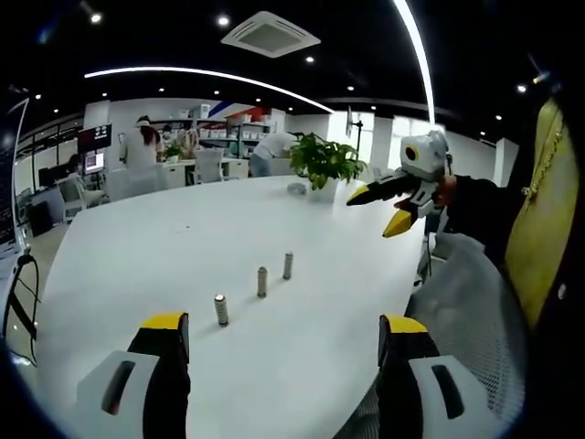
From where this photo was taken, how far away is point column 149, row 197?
Somewhere near 2.7 feet.
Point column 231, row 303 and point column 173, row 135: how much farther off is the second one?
About 12.0 feet.
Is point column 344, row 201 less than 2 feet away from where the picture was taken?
No.
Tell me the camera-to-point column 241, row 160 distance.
The camera is 10.6 feet from point column 241, row 160.
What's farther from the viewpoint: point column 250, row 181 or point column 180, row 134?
That's point column 180, row 134.
